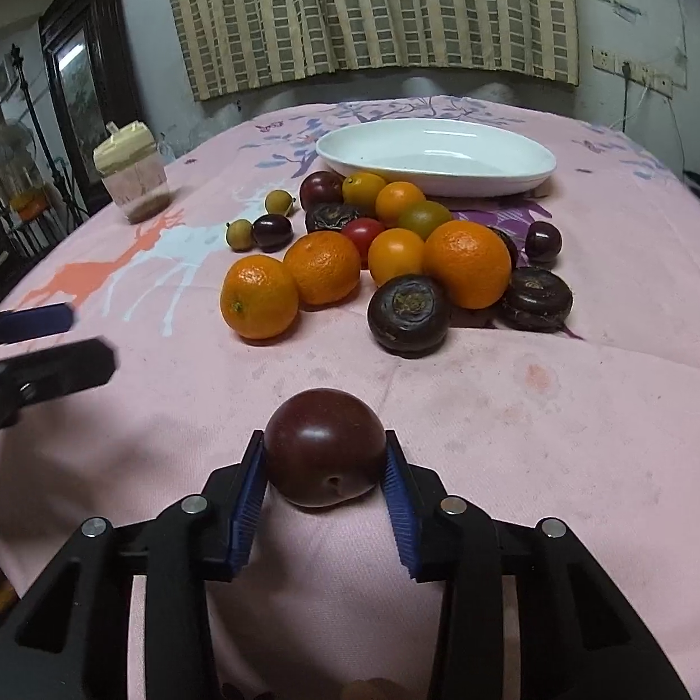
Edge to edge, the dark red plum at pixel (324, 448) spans 3.7 centimeters.
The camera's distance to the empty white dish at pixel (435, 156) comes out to 33.7 centimeters.
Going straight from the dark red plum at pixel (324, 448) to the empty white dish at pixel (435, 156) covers 37.1 centimeters.
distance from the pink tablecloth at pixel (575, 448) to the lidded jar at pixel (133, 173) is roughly 46.2 centimeters
